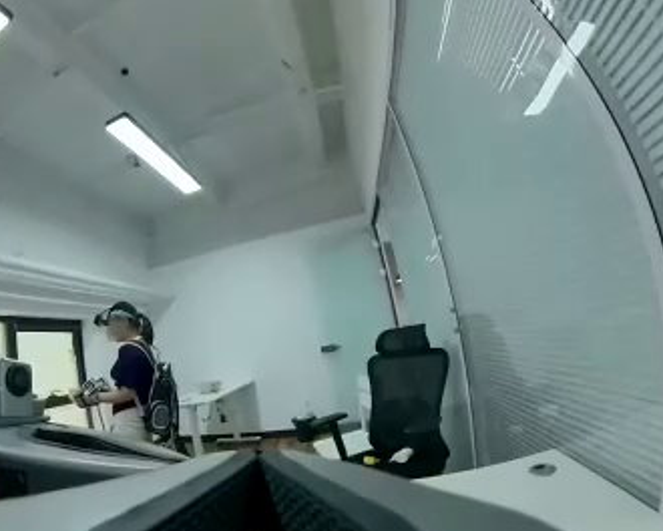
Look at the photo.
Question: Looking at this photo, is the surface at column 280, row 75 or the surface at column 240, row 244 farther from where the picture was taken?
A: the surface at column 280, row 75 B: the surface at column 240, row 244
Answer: B

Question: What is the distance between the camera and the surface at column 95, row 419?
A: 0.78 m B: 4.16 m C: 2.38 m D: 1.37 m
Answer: C

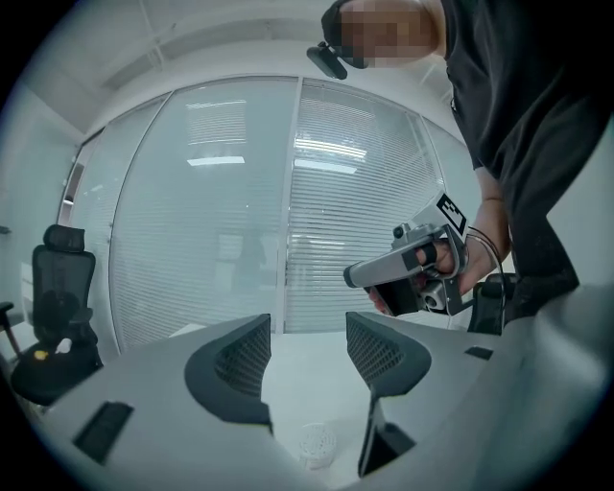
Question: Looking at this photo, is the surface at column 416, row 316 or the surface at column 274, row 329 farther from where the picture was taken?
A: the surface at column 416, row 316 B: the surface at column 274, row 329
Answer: A

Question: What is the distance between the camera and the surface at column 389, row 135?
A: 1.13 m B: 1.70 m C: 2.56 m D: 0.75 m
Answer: D

